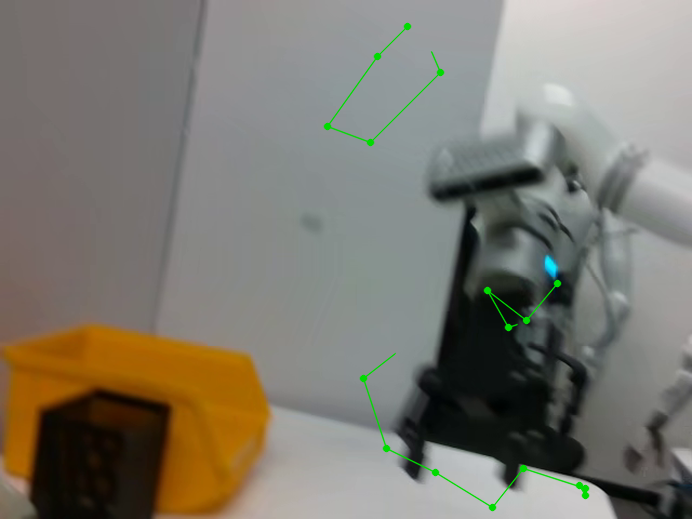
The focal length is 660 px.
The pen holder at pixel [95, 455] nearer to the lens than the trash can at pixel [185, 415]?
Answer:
yep
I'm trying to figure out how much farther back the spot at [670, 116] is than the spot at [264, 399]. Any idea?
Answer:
178.8 centimeters
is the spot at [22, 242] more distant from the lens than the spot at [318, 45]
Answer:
nope
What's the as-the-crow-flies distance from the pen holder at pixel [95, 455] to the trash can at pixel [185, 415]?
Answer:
9.4 centimeters
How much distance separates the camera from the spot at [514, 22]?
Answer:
252.5 centimeters
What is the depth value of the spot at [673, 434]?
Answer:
277.8 centimeters
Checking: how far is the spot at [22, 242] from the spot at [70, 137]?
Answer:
12.2 centimeters
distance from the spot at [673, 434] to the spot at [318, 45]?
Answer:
258.0 centimeters
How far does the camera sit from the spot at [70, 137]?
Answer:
69.5 centimeters
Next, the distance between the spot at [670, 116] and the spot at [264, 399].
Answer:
232.1 centimeters
